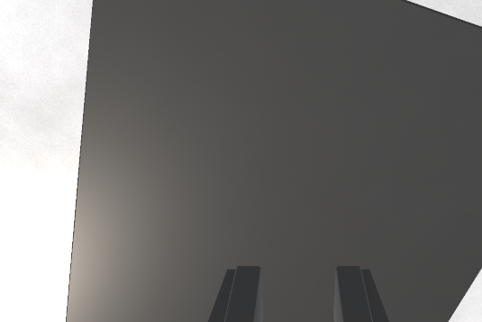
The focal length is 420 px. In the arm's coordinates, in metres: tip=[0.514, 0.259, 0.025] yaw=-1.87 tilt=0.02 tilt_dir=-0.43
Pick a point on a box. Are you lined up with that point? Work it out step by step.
Box: at (295, 166)
Going straight down, the gripper lands at: (297, 197)
Gap right in the picture ≈ -0.001 m
Gap up in the picture ≈ 0.016 m
Picture right, in the arm's axes = (cos(yaw), sin(yaw)) = (cos(-1.87), sin(-1.87)) = (-0.295, -0.956)
Picture up, in the arm's axes = (-sin(yaw), cos(yaw)) = (0.956, -0.295)
Move = gap right * picture right + gap up * picture up = -0.001 * (-0.295, -0.956) + 0.016 * (0.956, -0.295) = (0.016, -0.004) m
Target = tip + move = (0.514, 0.259) + (0.016, -0.004) = (0.530, 0.255) m
Distance to move = sqrt(0.016^2 + (-0.004)^2) = 0.016 m
Lined up (within 0.02 m)? 0.016 < 0.02, so yes
